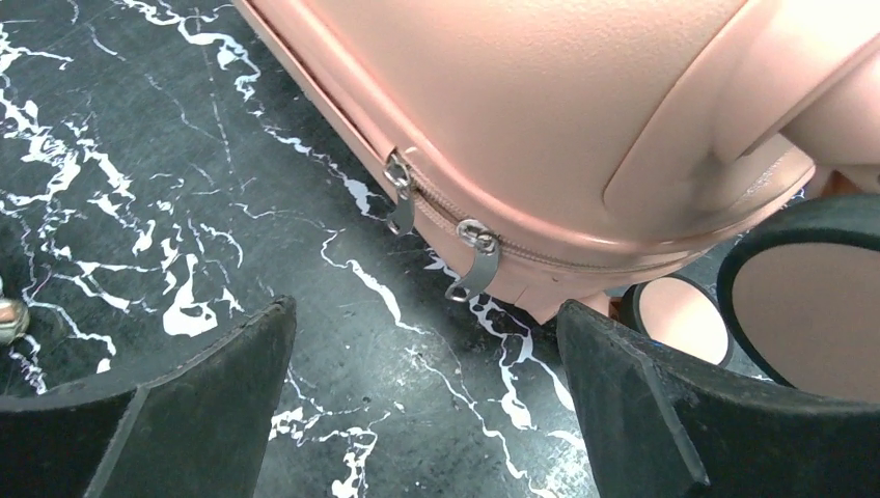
Split the photo with one vertical cut so the suitcase shell at [570, 121] and the wheel at [798, 275] land in different parts: is the suitcase shell at [570, 121] in the right or left part?
=> left
Going to the wheel at [798, 275] after the suitcase shell at [570, 121], would the gripper head right or left?
=> right
With y measured upward from the image's bottom edge, which of the wheel at [798, 275] or the suitcase shell at [570, 121] comes first when sorting by y ascending?
=> the wheel
